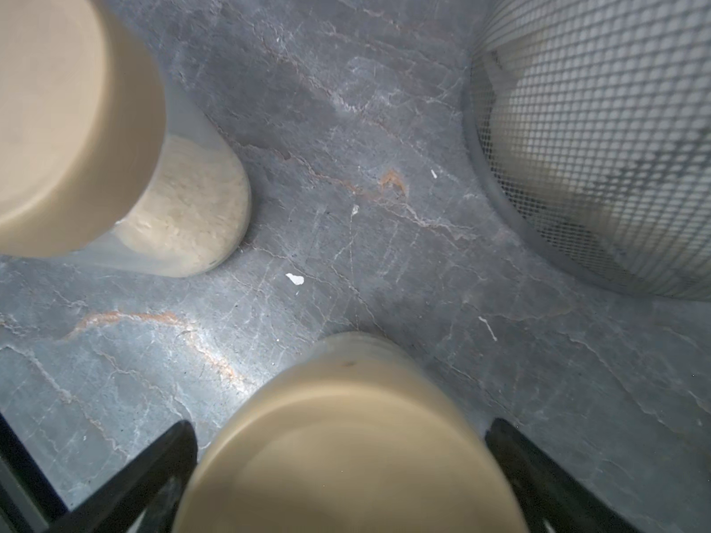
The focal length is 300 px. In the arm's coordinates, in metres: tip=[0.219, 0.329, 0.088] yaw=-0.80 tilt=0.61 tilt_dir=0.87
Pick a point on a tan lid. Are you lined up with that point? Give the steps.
Tan lid: pixel (45, 113)
Where the gripper would land, going straight down: (343, 435)
Gap right in the image: about -0.080 m
Gap up in the image: about 0.085 m
Image right, in the arm's axes = (cos(yaw), sin(yaw)) = (cos(-0.80), sin(-0.80)) = (0.697, -0.717)
Image up, in the arm's axes = (-sin(yaw), cos(yaw)) = (0.717, 0.697)
Move = gap right * image right + gap up * image up = -0.080 * (0.697, -0.717) + 0.085 * (0.717, 0.697) = (0.005, 0.117) m
Goal = tip + move = (0.219, 0.329) + (0.005, 0.117) = (0.224, 0.446) m
Length of the move = sqrt(0.005^2 + 0.117^2) = 0.117 m
Lined up (within 0.02 m)? 0.117 >= 0.02, so no
